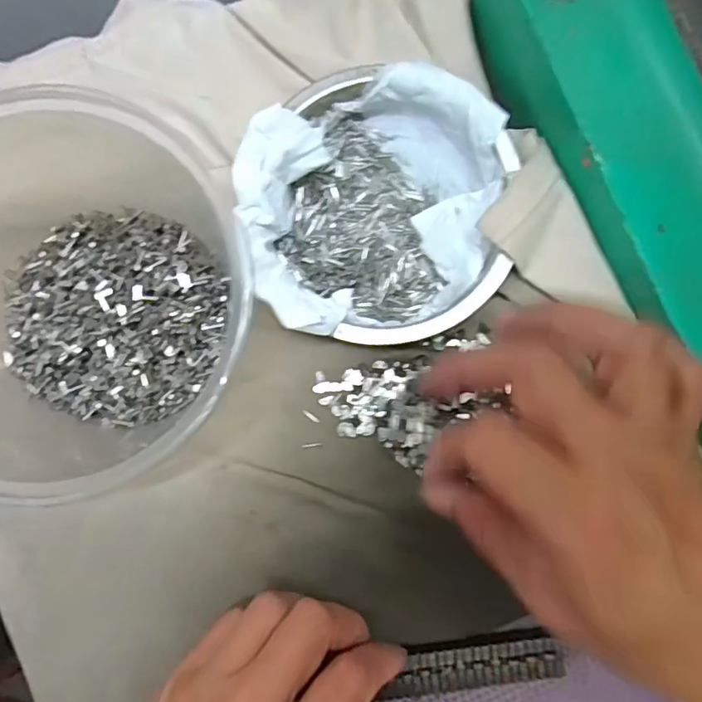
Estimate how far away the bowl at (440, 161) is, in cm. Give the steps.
Opposite edges: (233, 164), (514, 164)
Real size: about 12.7 cm
Apparent size = 514 - 233 = 281 px
Focal length: about 530 px
Depth = focal length * real size / apparent size = 530 * 12.7 / 281 = 24.0 cm
